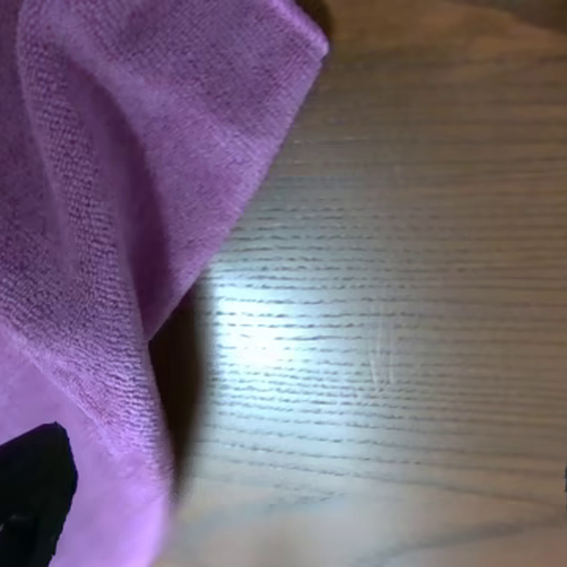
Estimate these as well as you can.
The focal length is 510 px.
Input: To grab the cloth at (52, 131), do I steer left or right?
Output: Left for the cloth at (52, 131).
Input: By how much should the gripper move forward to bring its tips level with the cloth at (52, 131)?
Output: 8.1 centimetres more.
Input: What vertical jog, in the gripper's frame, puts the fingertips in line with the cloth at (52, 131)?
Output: Moving 4.9 centimetres up aligns it.
